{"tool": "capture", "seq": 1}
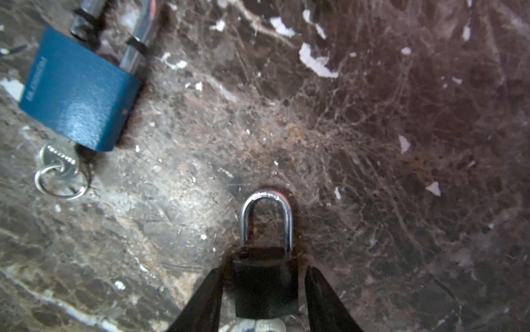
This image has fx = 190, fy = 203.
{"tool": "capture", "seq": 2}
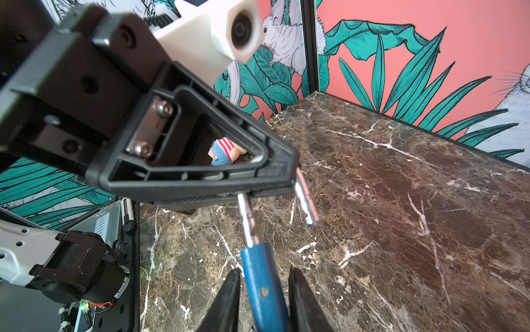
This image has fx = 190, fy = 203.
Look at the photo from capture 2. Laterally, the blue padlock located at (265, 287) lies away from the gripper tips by 0.2 centimeters right.
